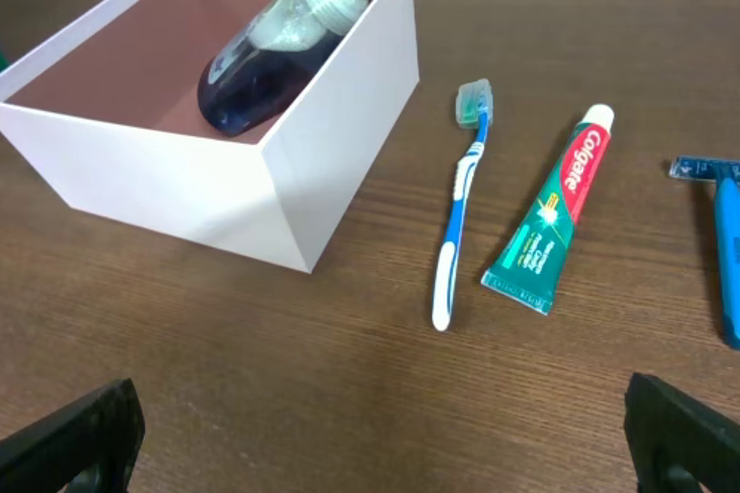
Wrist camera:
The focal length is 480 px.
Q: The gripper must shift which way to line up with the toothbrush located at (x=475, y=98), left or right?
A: right
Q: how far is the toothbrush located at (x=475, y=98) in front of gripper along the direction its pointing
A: 26.2 centimeters
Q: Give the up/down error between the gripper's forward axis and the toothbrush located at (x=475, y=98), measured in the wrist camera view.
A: up by 1.7 centimeters
